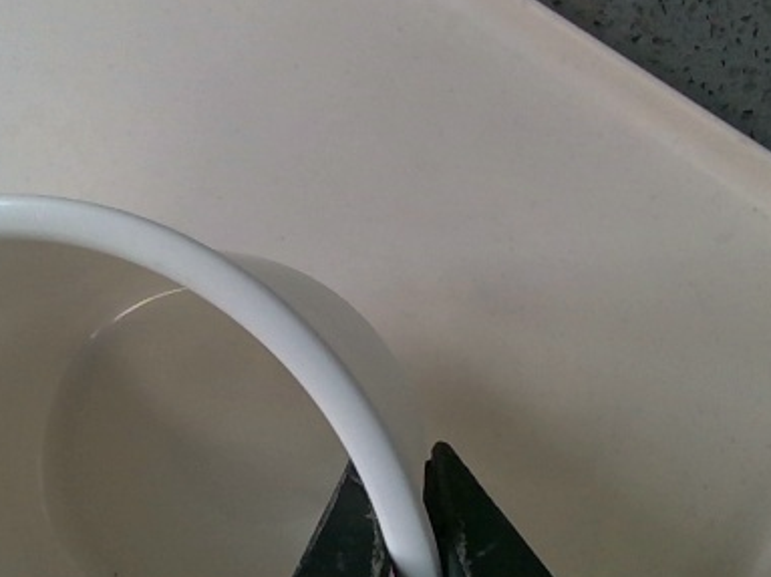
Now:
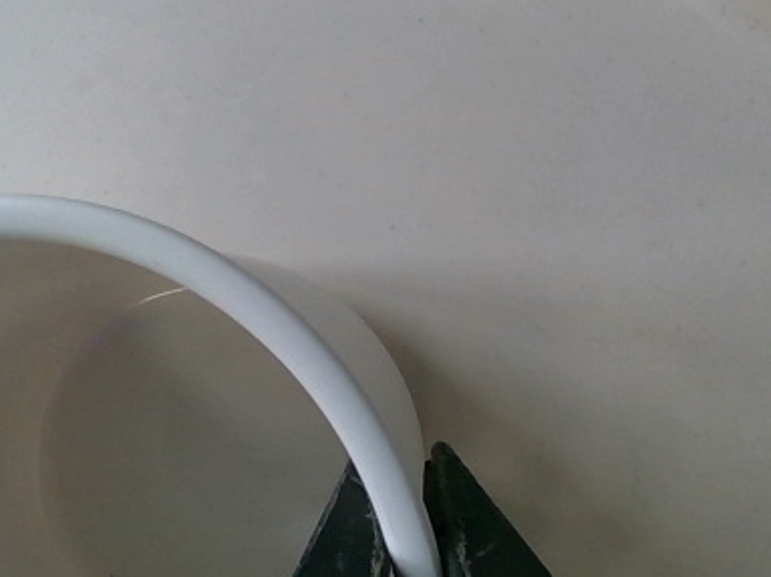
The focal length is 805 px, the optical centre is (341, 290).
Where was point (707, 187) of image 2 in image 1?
[537, 192]
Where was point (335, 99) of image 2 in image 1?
[227, 136]
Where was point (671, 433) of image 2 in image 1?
[521, 395]
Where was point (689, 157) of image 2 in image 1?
[521, 168]
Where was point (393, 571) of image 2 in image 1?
on the gripper
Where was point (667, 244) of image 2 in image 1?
[507, 240]
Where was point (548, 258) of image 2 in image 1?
[411, 257]
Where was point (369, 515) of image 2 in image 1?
on the gripper
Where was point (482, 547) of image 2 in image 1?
on the gripper
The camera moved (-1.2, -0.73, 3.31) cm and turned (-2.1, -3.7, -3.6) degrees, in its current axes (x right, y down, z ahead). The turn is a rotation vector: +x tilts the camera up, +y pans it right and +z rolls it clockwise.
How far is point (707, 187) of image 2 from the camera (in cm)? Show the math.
In image 1: (537, 192)
Lens distortion: small
With the camera's turn undone = (537, 192) rotated by (2.1, 3.7, 3.6) degrees = (601, 174)
Disparity in x = 601 - 707 = -106 px
Pixels from centre = 601 - 341 = 260 px
Depth = (focal length * move right - pixels from centre * move ahead) / disparity = (805 * (-1.2) - 260 * 3.31) / (-106) = (-966 - 860.6) / (-106) = -1826.6 / (-106) = 17.2 cm
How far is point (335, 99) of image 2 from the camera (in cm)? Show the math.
In image 1: (227, 136)
Lens distortion: small
With the camera's turn undone = (227, 136) rotated by (2.1, 3.7, 3.6) degrees = (290, 101)
Disparity in x = 290 - 335 = -45 px
Pixels from centre = 290 - 341 = -51 px
Depth = (focal length * move right - pixels from centre * move ahead) / disparity = (805 * (-1.2) - (-51) * 3.31) / (-45) = (-966 - (-168.81)) / (-45) = -797.19 / (-45) = 17.7 cm
